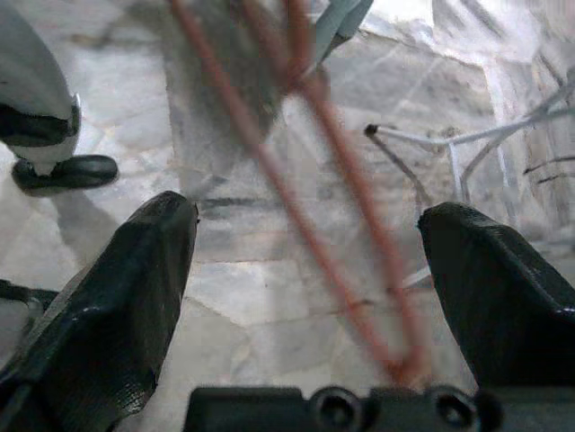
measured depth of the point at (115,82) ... 0.794 m
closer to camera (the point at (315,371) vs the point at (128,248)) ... the point at (128,248)
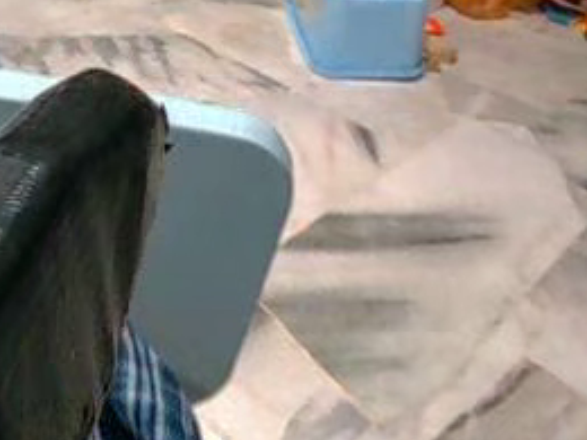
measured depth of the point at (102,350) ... 0.091 m
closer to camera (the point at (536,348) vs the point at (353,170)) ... the point at (536,348)
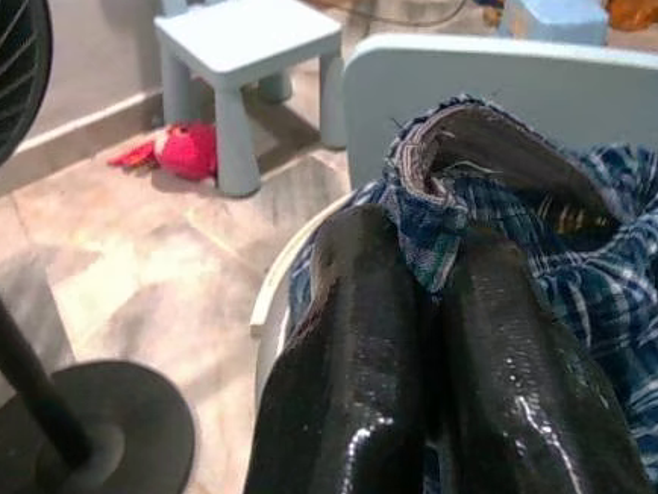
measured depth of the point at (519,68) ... 0.432 m
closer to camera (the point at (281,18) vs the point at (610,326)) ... the point at (610,326)
